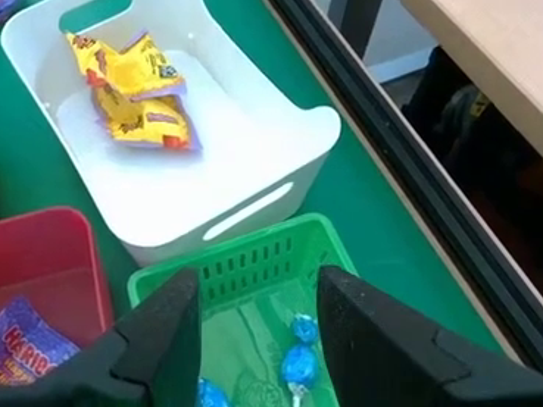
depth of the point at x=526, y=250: 83.1 cm
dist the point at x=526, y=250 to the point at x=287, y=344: 68.0 cm
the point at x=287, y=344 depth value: 28.1 cm
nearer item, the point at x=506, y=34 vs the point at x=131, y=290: the point at x=131, y=290
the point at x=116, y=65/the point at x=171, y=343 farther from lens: the point at x=116, y=65
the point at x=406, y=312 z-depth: 8.3 cm
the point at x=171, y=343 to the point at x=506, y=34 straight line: 40.4 cm
